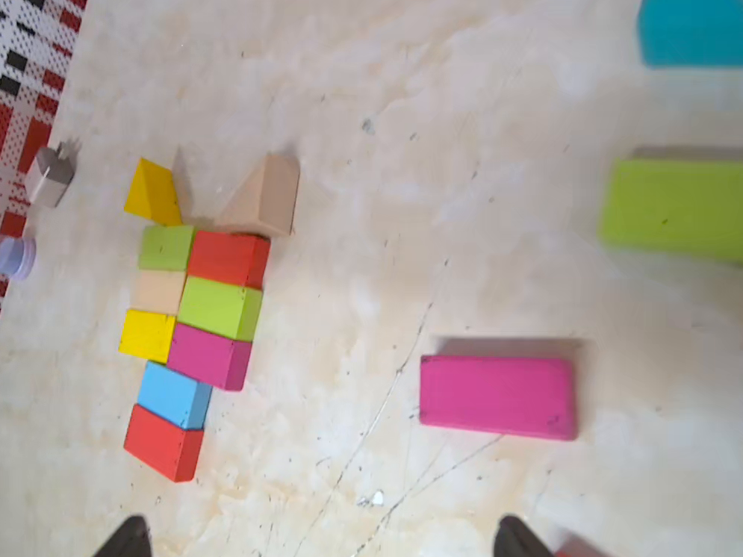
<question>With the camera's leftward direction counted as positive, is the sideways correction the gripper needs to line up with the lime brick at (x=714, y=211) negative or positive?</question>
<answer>Negative</answer>
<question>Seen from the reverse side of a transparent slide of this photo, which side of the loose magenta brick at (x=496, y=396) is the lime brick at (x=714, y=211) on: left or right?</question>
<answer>Left</answer>
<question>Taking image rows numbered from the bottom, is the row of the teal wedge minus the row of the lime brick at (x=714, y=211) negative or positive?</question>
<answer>Positive</answer>
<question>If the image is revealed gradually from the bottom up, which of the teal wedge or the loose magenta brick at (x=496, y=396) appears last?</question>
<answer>The teal wedge</answer>
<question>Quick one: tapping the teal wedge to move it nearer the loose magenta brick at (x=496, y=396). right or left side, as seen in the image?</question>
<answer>Right</answer>
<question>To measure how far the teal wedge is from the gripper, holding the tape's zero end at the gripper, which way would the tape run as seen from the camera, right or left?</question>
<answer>Right</answer>
